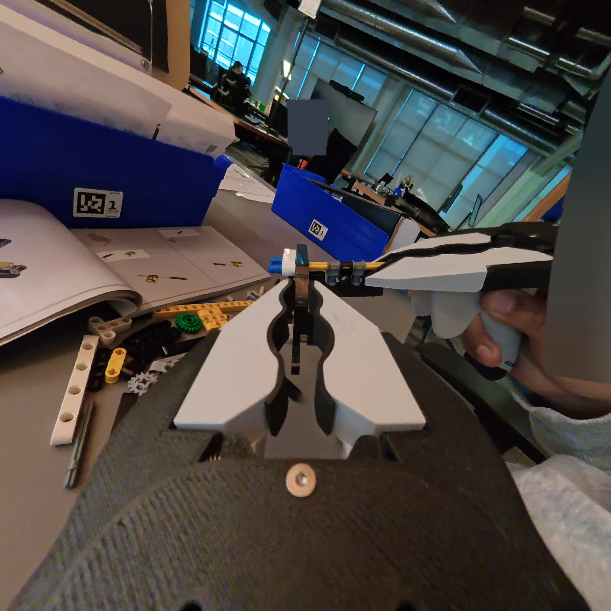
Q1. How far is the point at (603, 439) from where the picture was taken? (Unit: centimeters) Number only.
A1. 17.3

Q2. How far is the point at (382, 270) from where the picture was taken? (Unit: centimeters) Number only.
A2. 15.8

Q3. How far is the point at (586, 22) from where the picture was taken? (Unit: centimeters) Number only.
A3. 273.3

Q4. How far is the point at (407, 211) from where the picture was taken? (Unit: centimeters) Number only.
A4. 162.2

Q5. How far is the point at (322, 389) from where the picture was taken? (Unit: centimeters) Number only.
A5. 7.4

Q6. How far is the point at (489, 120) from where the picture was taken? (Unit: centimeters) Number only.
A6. 467.7

